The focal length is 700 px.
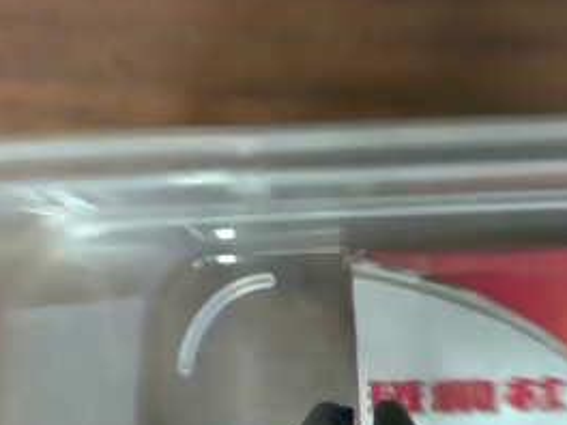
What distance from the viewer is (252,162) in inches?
6.75

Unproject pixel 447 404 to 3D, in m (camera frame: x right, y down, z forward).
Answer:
(0.030, 0.035, 0.125)

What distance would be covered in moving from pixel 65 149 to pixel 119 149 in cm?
1.3

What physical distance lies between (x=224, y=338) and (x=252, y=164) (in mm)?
42

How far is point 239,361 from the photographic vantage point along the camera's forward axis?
0.555 feet

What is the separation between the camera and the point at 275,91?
17.3 centimetres

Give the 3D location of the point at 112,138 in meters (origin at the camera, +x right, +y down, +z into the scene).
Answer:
(-0.042, -0.018, 0.176)

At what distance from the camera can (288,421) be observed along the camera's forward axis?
0.167m

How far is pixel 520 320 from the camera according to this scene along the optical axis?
4.93 inches

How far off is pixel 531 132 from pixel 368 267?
0.062 meters

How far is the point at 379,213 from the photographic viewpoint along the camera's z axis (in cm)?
16.6

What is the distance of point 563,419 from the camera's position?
0.400 ft

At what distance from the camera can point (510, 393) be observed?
124 millimetres

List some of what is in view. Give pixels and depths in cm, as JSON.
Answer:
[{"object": "red box", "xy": [555, 363], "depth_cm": 12.3}]

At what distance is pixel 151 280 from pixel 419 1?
0.313 feet
